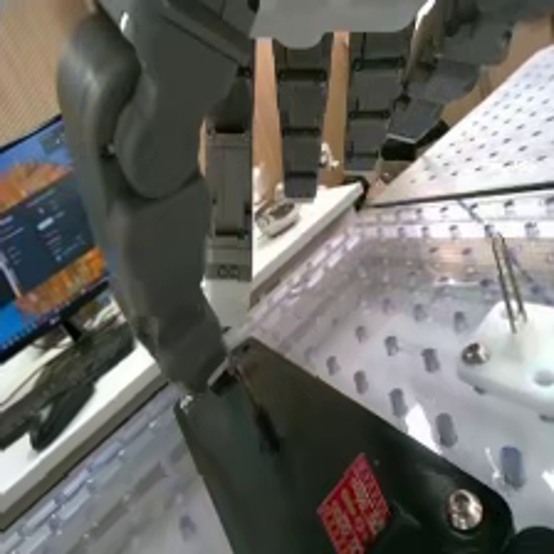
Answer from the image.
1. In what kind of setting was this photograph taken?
It appears to be an indoor workspace with desks and computer equipment.
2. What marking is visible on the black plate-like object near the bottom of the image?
A red label with pale markings
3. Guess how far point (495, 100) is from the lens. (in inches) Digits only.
17.6
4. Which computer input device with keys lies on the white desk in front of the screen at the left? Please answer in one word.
Keyboard
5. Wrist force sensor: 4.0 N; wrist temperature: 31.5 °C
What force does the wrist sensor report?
4.0 N
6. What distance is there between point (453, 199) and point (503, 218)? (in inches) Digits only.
2.8
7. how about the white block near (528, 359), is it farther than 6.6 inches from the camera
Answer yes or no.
No
